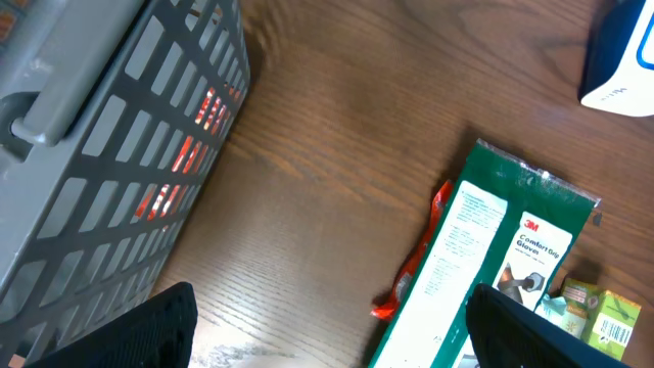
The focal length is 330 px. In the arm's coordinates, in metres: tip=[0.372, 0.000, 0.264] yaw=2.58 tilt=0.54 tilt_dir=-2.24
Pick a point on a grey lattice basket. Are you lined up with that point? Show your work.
Grey lattice basket: at (100, 188)
Spot straight below the gripper: (310, 235)
Error right in the image ≈ -0.105 m
Error up in the image ≈ 0.035 m
Image right, in the arm's axes = (cos(yaw), sin(yaw)) = (cos(2.58), sin(2.58)) = (-0.846, 0.533)
Image up, in the arm's axes = (-sin(yaw), cos(yaw)) = (-0.533, -0.846)
Move = error right × image right + error up × image up = -0.105 × (-0.846, 0.533) + 0.035 × (-0.533, -0.846) = (0.070, -0.086) m
Goal = tip + move = (0.372, 0.000) + (0.070, -0.086) = (0.442, -0.086) m
Distance to move = √(0.070² + (-0.086)²) = 0.111 m
Lined up (within 0.02 m)? 0.111 ≥ 0.02, so no
